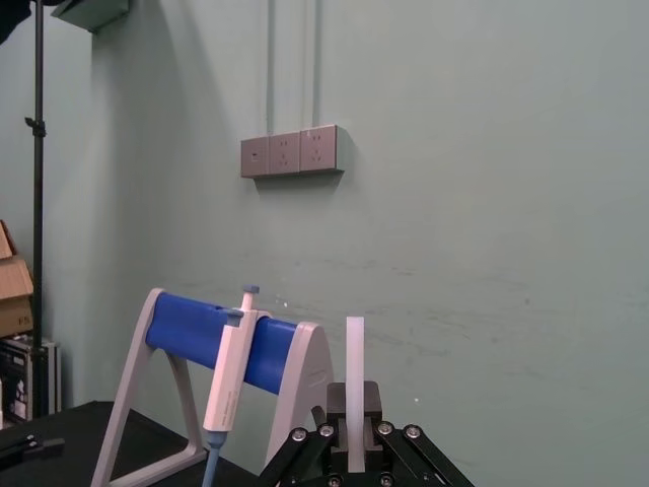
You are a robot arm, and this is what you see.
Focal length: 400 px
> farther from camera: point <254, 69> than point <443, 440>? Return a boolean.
True
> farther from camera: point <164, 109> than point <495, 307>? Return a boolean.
True
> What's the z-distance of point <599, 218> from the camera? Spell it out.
Five hundred seventy-one millimetres
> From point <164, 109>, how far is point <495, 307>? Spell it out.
One thousand twenty-four millimetres
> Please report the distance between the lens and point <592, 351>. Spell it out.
Five hundred seventy-nine millimetres
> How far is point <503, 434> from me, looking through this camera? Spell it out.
Six hundred forty-nine millimetres
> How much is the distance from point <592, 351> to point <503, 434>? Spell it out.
One hundred ninety-seven millimetres
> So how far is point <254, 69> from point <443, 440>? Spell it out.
Eight hundred eighty-nine millimetres
